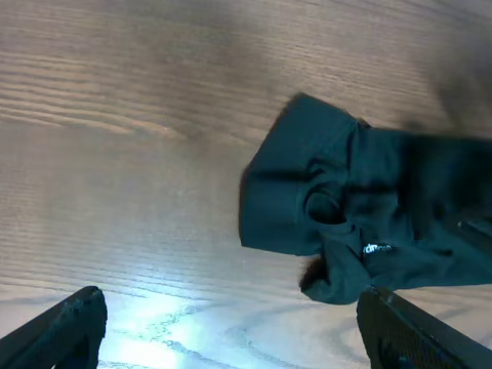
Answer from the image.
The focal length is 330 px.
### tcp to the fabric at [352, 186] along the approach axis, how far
about 0.284 m

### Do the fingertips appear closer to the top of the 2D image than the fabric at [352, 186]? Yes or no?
no

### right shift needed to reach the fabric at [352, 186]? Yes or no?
yes

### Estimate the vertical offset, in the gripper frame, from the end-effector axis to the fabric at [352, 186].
0.103 m down

